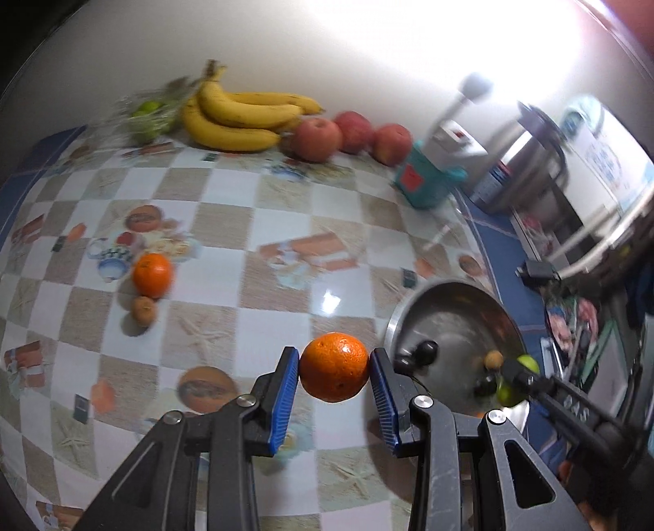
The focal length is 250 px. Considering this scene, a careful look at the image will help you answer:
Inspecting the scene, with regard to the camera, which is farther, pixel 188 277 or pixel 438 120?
pixel 438 120

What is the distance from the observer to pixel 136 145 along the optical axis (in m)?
0.264

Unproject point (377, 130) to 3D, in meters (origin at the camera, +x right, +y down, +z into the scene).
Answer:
(0.081, -0.276, 0.373)

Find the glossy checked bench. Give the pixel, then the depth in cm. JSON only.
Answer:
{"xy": [278, 286], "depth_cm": 23.5}

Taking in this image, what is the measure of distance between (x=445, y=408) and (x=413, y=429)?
0.043ft

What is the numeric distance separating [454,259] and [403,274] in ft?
0.362

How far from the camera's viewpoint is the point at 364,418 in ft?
0.656

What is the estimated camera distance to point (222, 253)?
0.232 meters

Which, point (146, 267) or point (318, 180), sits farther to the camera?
point (318, 180)

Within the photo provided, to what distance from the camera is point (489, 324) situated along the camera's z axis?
287mm

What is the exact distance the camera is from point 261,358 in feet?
0.657

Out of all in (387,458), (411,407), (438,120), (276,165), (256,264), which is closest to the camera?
(411,407)

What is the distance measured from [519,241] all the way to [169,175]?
0.697 metres

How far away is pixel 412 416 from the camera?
74 mm

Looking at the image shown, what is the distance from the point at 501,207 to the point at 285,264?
0.504 m

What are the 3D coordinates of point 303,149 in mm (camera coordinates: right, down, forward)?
(-40, -196, 316)

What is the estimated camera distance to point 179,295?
7.88 inches

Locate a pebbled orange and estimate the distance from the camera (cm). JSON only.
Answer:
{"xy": [334, 366], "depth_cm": 11.2}

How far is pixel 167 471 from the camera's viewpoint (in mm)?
41
